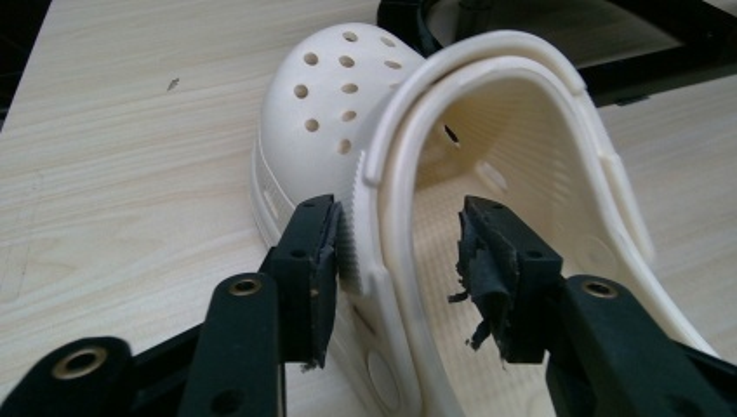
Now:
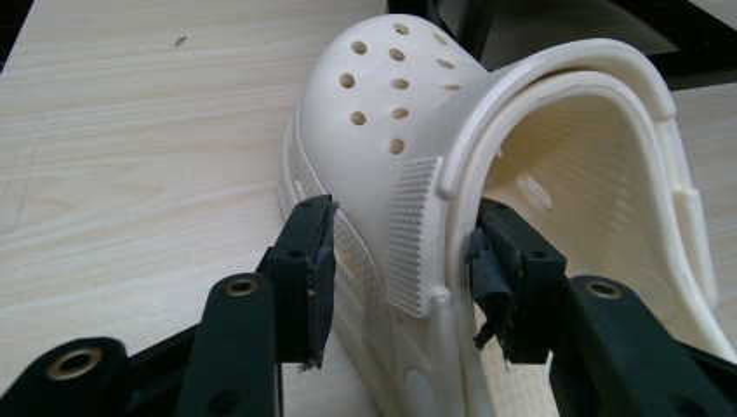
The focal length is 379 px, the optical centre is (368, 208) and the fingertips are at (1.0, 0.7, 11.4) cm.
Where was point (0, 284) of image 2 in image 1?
[5, 356]
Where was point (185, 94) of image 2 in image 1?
[181, 138]
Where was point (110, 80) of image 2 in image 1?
[106, 131]
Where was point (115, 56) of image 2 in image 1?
[110, 105]
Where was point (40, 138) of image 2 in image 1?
[40, 197]
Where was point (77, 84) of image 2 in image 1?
[74, 137]
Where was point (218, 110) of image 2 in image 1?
[214, 152]
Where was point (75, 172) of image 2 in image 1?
[76, 231]
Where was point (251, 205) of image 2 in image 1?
[253, 251]
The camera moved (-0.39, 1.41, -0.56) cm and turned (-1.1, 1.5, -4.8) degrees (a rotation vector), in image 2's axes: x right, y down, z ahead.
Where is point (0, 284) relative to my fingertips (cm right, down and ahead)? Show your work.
Same point in image 1: (5, 356)
Lens distortion: small
Without the rotation = (5, 356) rotated by (1.1, -1.5, 4.8) degrees = (-23, 320)
Shift in y = 320 − 284 = 36 px
Pixels from centre = 320 − 208 = 112 px
Depth = (focal length × move down − pixels from centre × move ahead) / shift = (379 × 1.41 − 112 × (-0.56)) / 36 = (534.39 − (-62.72)) / 36 = 597.11 / 36 = 16.6 cm
Right of the camera ≈ -16.3 cm
Down from the camera ≈ 3.3 cm
Offset = (right, down, depth) − fingertips = (-16.3, 3.3, 16.6) − (1.0, 0.7, 11.4) = (-17.3, 2.6, 5.2) cm
Would the fingertips close on that exact spot? no
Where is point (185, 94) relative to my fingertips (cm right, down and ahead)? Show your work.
Same point in image 1: (181, 138)
Lens distortion: small
Without the rotation = (181, 138) rotated by (1.1, -1.5, 4.8) degrees = (175, 113)
Shift in y = 113 − 94 = 19 px
Pixels from centre = 113 − 208 = -95 px
Depth = (focal length × move down − pixels from centre × move ahead) / shift = (379 × 1.41 − (-95) × (-0.56)) / 19 = (534.39 − 53.2) / 19 = 481.19 / 19 = 25.3 cm
Right of the camera ≈ -12.4 cm
Down from the camera ≈ -7.7 cm
Offset = (right, down, depth) − fingertips = (-12.4, -7.7, 25.3) − (1.0, 0.7, 11.4) = (-13.4, -8.4, 13.9) cm
Would the fingertips close on that exact spot? no
